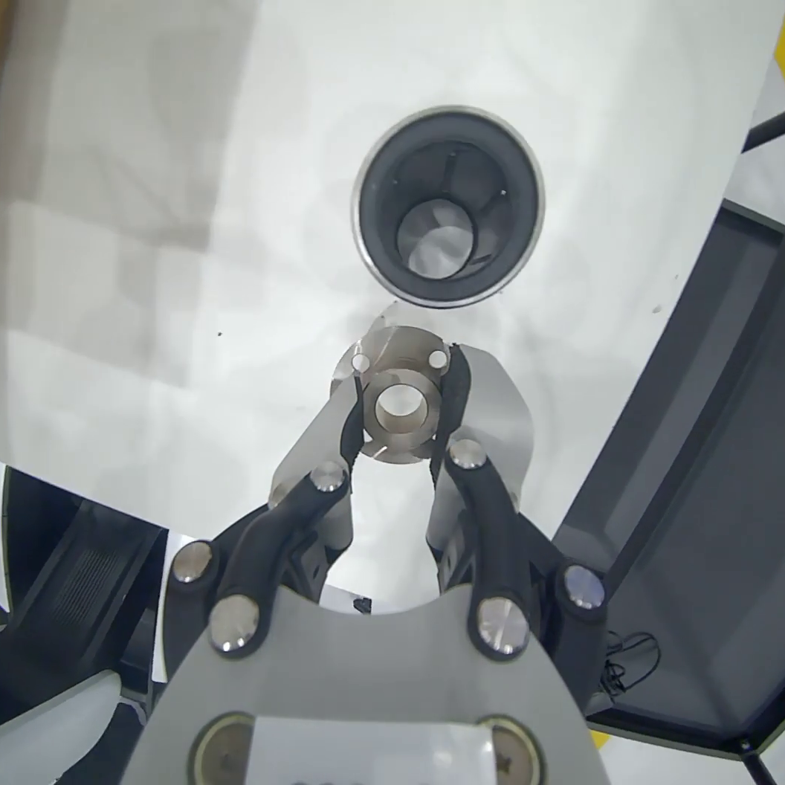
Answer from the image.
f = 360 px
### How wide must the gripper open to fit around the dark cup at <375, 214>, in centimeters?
5.2 cm

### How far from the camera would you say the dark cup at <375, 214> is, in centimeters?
9.9 cm

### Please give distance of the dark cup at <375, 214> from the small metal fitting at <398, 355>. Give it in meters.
0.047 m

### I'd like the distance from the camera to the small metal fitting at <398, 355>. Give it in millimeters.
125 mm

